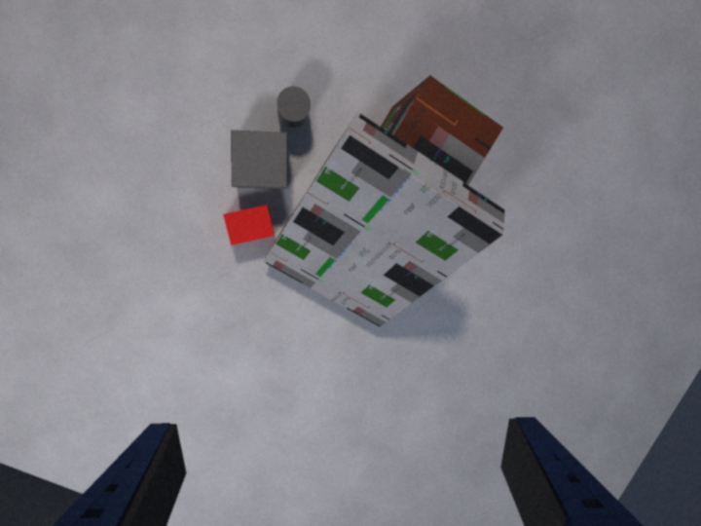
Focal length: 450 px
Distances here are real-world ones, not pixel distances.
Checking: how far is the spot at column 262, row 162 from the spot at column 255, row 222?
6.0 cm

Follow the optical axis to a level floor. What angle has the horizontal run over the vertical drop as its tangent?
12 degrees

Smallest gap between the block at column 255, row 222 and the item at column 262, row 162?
1.6 cm

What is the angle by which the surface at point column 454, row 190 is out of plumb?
46 degrees

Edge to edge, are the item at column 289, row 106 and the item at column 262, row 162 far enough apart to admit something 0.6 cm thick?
yep

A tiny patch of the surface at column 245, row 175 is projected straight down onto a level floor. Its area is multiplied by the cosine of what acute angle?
0 degrees

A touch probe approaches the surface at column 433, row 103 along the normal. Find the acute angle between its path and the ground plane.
90 degrees

